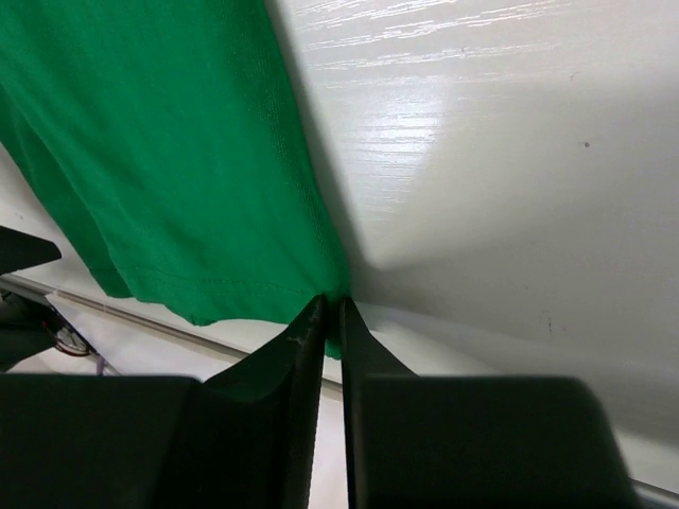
[INFO] the surface at (x=487, y=67) z-depth: 3.2 inches
[INFO] closer to viewer the surface at (x=535, y=45) vs the surface at (x=178, y=293): The surface at (x=535, y=45)
[INFO] depth of the surface at (x=385, y=298): 5.6 inches
